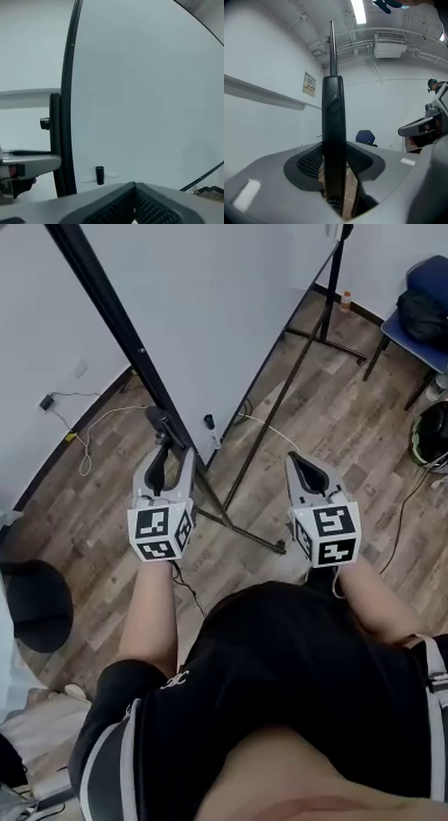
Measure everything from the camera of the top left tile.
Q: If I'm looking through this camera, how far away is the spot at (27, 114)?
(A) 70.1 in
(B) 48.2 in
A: (B)
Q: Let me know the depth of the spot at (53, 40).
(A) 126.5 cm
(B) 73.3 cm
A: (A)
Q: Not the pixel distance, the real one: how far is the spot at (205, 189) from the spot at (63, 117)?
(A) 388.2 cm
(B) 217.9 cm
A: (B)
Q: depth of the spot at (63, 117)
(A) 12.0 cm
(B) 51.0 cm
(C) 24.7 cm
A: (C)
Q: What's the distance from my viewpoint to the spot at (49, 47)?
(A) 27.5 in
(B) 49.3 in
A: (B)
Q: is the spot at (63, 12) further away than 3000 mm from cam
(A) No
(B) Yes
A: (A)
